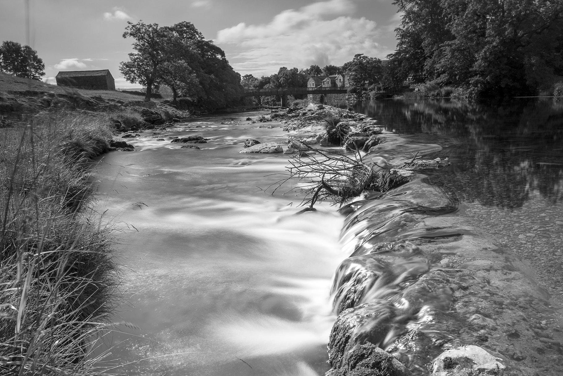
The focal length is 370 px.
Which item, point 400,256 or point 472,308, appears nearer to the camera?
point 472,308

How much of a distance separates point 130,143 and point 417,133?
12.6 m

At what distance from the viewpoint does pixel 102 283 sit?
3890 mm

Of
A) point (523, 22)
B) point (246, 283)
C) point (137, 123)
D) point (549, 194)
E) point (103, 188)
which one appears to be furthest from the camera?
point (523, 22)

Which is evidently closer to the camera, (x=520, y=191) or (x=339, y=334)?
(x=339, y=334)

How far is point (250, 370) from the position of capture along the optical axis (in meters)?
3.18

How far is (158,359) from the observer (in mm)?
3225

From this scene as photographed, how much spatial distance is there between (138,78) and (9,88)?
26847 mm

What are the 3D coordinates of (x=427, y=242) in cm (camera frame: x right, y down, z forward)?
(170, 64, 430)

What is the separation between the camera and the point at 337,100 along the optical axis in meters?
62.7

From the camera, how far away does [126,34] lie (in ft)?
135

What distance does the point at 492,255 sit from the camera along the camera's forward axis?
3.90 m

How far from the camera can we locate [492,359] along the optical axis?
2.37m

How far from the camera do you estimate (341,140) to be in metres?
10.1

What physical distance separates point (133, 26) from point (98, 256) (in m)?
44.6

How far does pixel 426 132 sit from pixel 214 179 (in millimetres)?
9007

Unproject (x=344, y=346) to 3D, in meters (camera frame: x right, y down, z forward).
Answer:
(0.51, 1.28, 2.99)

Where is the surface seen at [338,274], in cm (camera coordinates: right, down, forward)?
(65, 99, 422)

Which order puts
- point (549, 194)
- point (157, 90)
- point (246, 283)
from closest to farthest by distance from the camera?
point (246, 283), point (549, 194), point (157, 90)

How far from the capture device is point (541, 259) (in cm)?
382

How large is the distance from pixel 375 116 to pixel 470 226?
20.5m

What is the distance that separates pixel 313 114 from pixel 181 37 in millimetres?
41842

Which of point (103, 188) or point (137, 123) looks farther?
point (137, 123)
